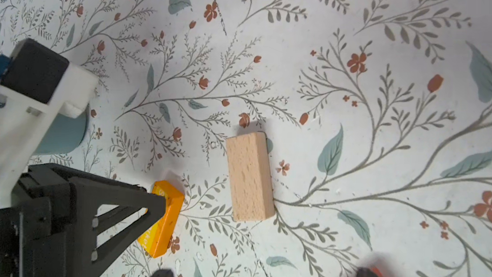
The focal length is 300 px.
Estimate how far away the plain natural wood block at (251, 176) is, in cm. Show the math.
Actual span ~ 3.2 cm
Endpoints: (229, 179), (270, 175)
Span in the image = sqrt((270 - 229)**2 + (179 - 175)**2) = 41 px
Distance = focal length * actual span / span in the image = 300 * 3.2 / 41 = 23.4 cm
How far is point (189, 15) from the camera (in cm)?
28.5
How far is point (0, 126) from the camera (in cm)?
17.3
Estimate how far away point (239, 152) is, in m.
0.228
